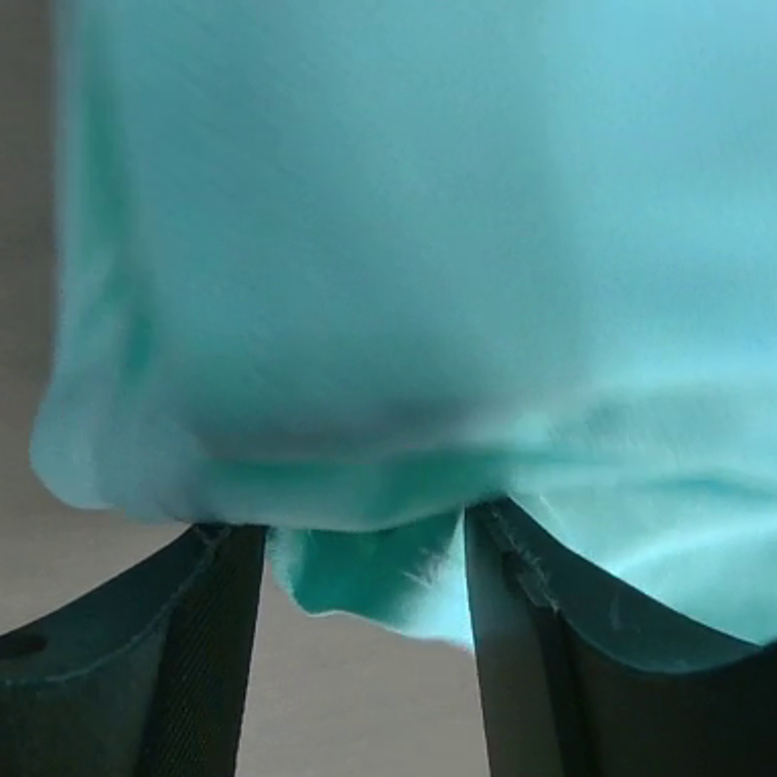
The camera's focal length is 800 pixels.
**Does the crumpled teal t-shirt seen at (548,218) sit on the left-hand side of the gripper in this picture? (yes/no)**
No.

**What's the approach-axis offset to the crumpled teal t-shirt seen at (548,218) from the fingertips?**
1.6 centimeters.

